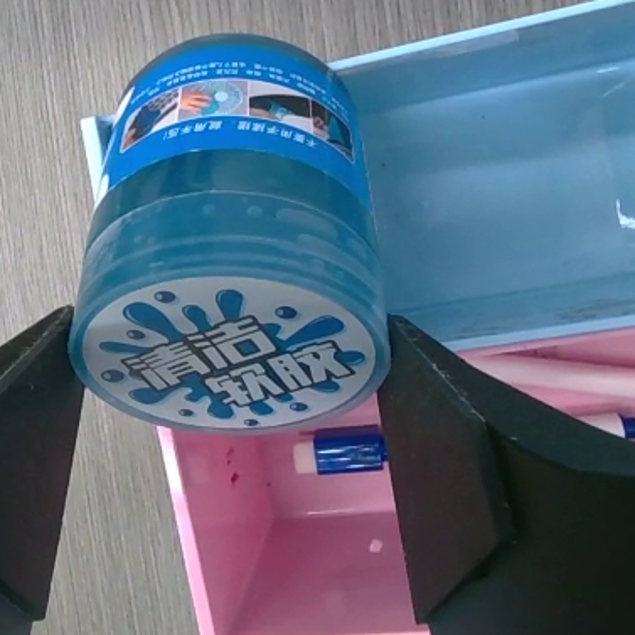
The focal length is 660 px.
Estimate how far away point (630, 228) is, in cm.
21.2
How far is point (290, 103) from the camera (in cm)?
13.8
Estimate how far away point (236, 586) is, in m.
0.194
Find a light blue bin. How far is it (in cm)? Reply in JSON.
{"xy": [573, 165], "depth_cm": 21.4}
